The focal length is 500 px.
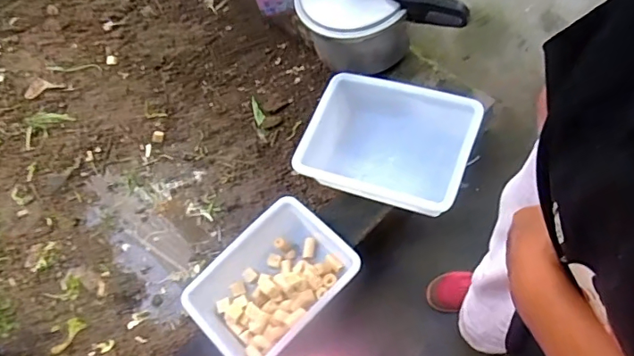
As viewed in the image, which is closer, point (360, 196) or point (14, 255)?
point (360, 196)

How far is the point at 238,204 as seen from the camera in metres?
1.41

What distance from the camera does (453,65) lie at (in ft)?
4.80

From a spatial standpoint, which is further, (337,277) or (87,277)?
(87,277)

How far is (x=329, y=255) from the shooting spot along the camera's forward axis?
43.31 inches

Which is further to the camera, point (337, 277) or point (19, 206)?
point (19, 206)

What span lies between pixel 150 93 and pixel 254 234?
2.617 ft

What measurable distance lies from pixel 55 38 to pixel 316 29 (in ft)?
3.79

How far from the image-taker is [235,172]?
4.776 ft

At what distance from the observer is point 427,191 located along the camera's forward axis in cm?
118.5

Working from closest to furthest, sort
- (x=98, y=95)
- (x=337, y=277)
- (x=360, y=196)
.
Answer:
(x=337, y=277)
(x=360, y=196)
(x=98, y=95)

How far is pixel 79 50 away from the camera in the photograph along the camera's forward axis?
1.82 metres

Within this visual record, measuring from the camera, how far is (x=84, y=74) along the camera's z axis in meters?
1.77

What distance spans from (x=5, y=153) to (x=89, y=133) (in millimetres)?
269

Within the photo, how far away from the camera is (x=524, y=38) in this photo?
1464 mm

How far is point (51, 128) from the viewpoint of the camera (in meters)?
1.69

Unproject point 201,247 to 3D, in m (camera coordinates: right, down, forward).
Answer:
(-0.310, 0.189, 1.385)

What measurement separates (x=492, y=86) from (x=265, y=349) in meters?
0.93

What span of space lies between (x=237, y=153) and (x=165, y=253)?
13.49 inches

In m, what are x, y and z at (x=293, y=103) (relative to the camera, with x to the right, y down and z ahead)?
(-0.068, -0.222, 1.523)

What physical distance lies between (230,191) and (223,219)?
85mm

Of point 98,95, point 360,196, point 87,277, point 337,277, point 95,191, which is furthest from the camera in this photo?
point 98,95

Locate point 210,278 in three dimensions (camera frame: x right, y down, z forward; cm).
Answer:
(-22.5, 21.5, 108.5)
